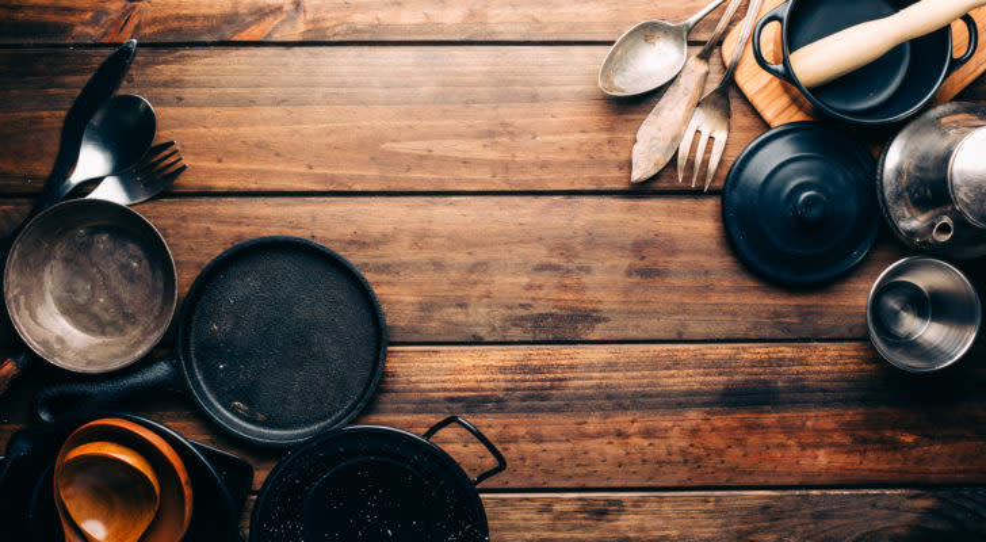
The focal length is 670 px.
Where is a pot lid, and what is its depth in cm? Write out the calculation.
Location: (801, 203)
Edges: (783, 283), (820, 125)
Span in the image = √((820 - 783)² + (283 - 125)²) = 162 px
Real span ≈ 11.5 cm
Distance from the camera = focal length · real span / span in the image = 670 · 11.5 / 162 = 47.6 cm
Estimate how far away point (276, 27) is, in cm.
47.4
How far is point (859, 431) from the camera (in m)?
0.49
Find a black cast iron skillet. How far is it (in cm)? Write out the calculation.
Location: (264, 346)
Edges: (39, 408), (381, 313)
Span in the image = √((381 - 39)² + (408 - 313)²) = 355 px
Real span ≈ 25.2 cm
Distance from the camera = focal length · real span / span in the image = 670 · 25.2 / 355 = 47.6 cm
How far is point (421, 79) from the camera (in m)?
0.48
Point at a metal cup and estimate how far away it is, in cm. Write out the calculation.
Location: (923, 315)
Edges: (913, 258), (932, 370)
Span in the image = √((932 - 913)² + (370 - 258)²) = 114 px
Real span ≈ 8.1 cm
Distance from the camera = focal length · real span / span in the image = 670 · 8.1 / 114 = 47.6 cm
